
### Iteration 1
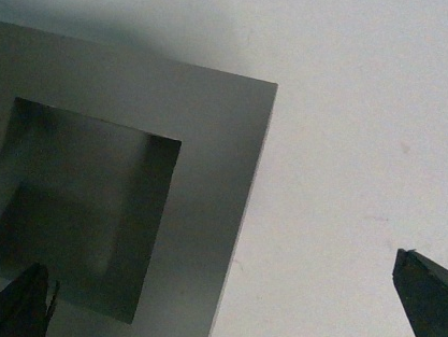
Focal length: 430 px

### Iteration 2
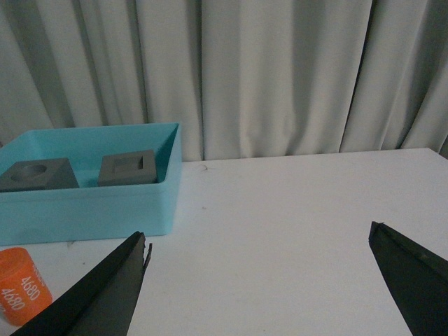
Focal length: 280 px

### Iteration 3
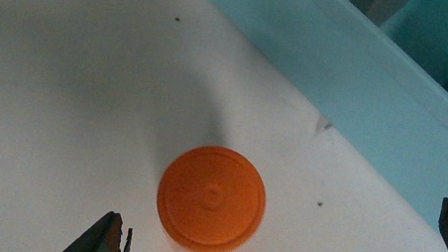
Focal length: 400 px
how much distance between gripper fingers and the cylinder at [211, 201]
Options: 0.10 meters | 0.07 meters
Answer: 0.07 meters
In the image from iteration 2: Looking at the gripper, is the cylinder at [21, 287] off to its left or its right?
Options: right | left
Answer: left
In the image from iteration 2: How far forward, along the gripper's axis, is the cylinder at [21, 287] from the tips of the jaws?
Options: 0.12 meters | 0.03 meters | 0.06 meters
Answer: 0.12 meters
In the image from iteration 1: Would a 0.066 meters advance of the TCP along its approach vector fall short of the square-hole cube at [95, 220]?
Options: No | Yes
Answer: No
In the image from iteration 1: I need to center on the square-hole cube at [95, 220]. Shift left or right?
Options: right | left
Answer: left
